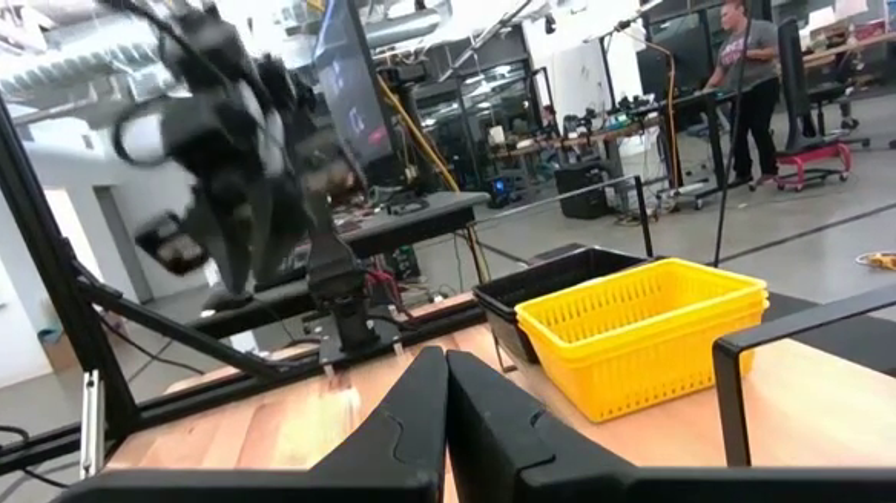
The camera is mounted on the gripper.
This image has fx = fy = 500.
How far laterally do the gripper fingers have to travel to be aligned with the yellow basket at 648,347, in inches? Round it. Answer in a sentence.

The arm's lateral step to align the jaws with the yellow basket at 648,347 is 7 inches to the right.

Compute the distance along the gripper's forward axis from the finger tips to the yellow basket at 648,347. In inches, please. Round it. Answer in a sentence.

Measured along the approach axis, the fingertips are short of the yellow basket at 648,347 by 10 inches.

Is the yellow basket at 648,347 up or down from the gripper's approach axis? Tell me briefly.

Move down.

